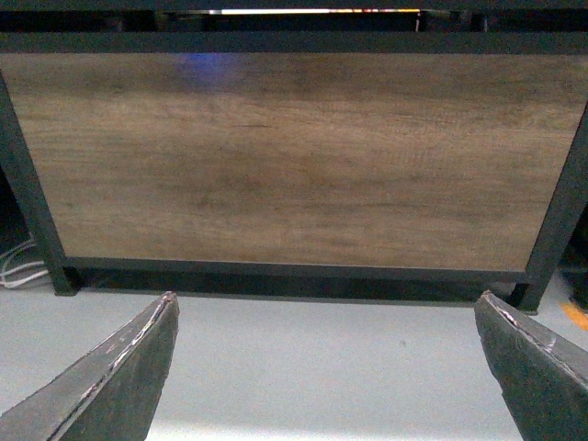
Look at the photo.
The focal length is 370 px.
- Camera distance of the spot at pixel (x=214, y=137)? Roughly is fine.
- Its depth is about 61 cm.
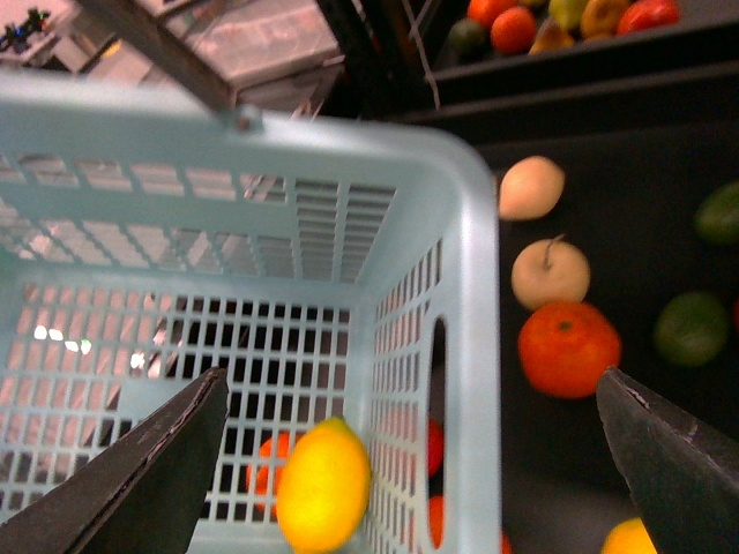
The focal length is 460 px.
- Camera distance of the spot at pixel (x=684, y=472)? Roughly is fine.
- Its depth is about 8 cm.
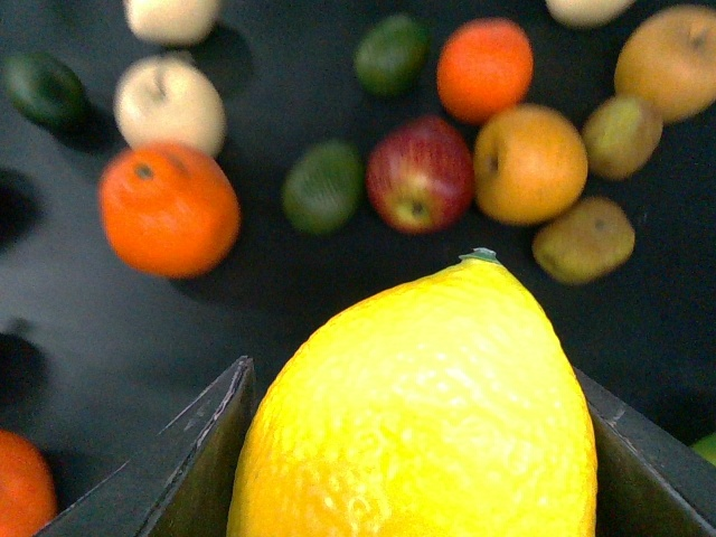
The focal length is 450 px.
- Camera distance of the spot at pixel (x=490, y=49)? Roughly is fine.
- Its depth is about 34 cm.
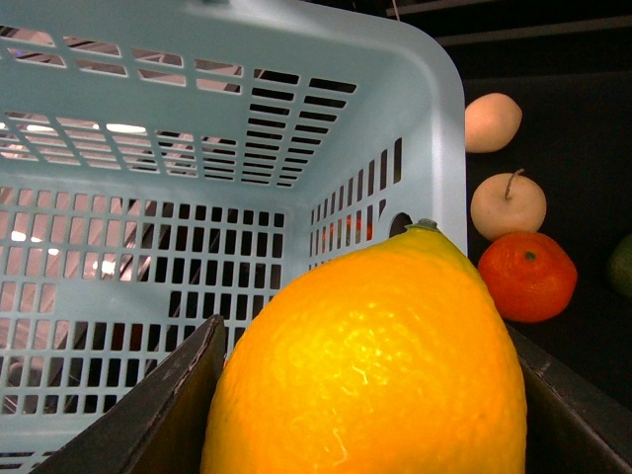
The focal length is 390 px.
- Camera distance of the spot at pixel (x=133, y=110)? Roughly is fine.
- Its depth is about 23 cm.
